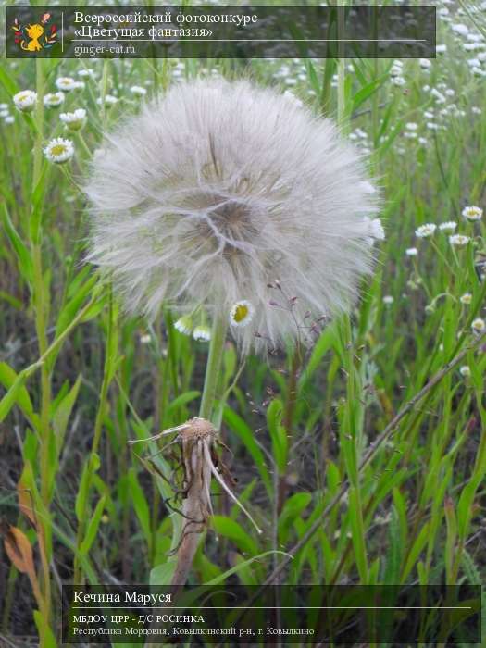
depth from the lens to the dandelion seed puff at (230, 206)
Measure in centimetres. Maybe 39.4 centimetres.
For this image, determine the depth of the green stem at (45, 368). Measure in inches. Depth: 16.6 inches.
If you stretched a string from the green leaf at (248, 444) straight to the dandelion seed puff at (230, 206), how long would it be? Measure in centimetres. Roughly 13.5 centimetres.
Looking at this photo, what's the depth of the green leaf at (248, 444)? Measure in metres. Approximately 0.493 metres.
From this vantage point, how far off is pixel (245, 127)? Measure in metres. Maybe 0.398 metres.
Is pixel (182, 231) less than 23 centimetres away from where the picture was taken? No.
